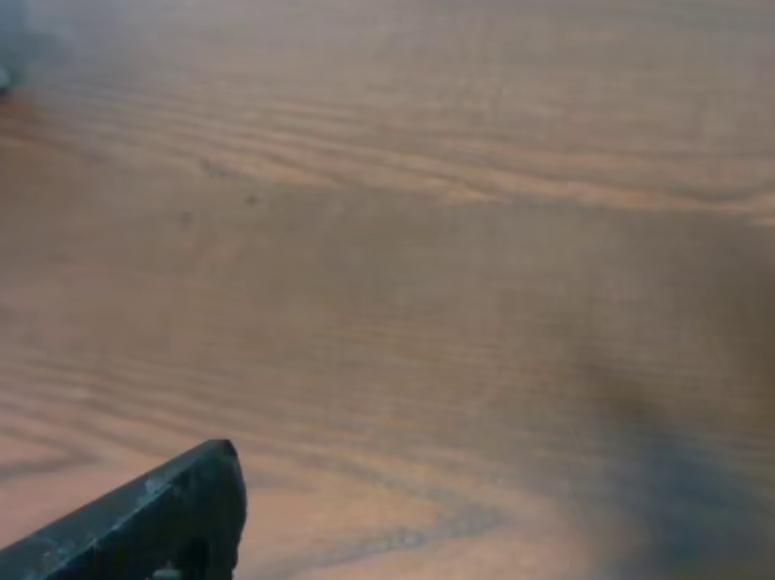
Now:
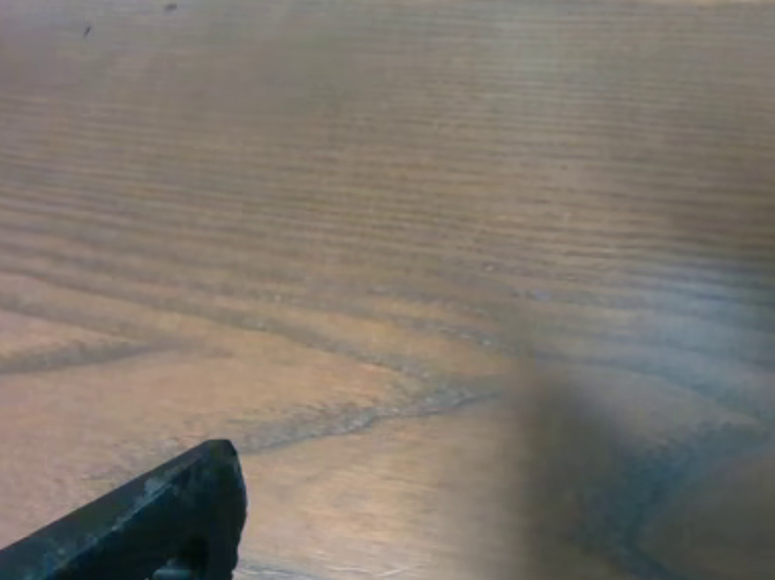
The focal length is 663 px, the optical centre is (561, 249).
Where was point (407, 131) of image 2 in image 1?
[438, 312]
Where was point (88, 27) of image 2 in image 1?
[186, 216]
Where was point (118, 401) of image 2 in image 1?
hidden
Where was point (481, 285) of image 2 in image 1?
[495, 437]
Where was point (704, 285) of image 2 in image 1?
[653, 438]
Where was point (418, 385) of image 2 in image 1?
[451, 513]
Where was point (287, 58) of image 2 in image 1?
[344, 247]
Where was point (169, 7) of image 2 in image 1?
[249, 200]
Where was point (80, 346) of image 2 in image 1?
hidden
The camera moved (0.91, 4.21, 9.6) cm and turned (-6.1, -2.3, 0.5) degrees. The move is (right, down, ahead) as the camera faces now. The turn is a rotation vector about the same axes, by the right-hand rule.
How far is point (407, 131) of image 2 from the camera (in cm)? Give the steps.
Same point in image 1: (438, 312)
Lens distortion: small
Without the rotation = (438, 312) rotated by (6.1, 2.3, -0.5) degrees = (466, 242)
Disparity in y = 242 - 131 = 111 px
Pixels from centre = 242 - 249 = -7 px
Depth = (focal length · move down - pixels from centre · move ahead) / disparity = (663 · 4.21 - (-7) · 9.6) / 111 = (2791.23 - (-67.2)) / 111 = 2858.43 / 111 = 25.8 cm
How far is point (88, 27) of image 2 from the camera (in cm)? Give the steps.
Same point in image 1: (186, 216)
Lens distortion: small
Without the rotation = (186, 216) rotated by (6.1, 2.3, -0.5) degrees = (216, 149)
Disparity in x = 216 - 88 = 128 px
Pixels from centre = 216 - 561 = -345 px
Depth = (focal length · move right - pixels from centre · move ahead) / disparity = (663 · 0.91 - (-345) · 9.6) / 128 = (603.33 - (-3312)) / 128 = 3915.33 / 128 = 30.6 cm
